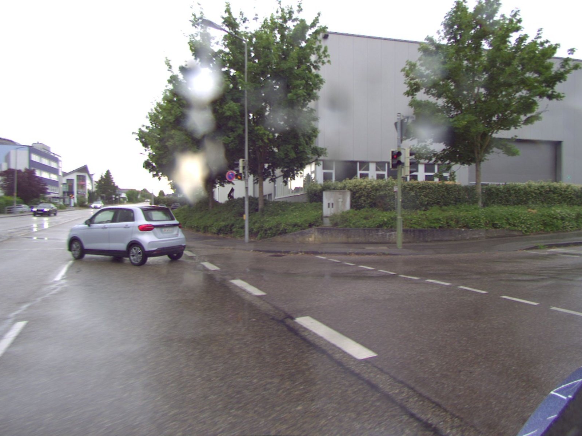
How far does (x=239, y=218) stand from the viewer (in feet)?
59.7

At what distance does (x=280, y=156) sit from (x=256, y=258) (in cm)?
668

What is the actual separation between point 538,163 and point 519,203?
16.2 metres

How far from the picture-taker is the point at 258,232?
16.3 meters

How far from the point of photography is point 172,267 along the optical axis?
9.09 meters

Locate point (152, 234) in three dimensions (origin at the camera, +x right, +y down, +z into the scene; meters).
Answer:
(-3.59, 0.41, 9.21)

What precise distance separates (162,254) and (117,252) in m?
1.33

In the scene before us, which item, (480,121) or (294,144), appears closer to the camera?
(480,121)

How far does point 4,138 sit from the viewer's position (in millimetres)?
76442

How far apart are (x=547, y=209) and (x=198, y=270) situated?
1303 centimetres

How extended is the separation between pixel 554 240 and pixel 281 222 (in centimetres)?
913

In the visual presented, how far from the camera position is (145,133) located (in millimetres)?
29931

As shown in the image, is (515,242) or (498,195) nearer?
(515,242)

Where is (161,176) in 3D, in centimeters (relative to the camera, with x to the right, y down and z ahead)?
(-1156, -353, 3159)

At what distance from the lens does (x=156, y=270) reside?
8443mm

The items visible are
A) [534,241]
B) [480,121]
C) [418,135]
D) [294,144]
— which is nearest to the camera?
[534,241]

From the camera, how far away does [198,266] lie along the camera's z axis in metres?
9.14

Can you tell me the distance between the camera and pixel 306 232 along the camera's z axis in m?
13.9

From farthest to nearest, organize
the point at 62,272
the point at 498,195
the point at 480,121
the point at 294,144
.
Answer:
the point at 294,144 > the point at 498,195 > the point at 480,121 > the point at 62,272

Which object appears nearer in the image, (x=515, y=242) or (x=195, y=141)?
(x=515, y=242)

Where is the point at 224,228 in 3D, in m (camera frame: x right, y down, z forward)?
(-3.39, 0.53, 18.14)

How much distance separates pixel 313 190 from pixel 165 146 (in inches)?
405

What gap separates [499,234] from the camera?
1297 cm
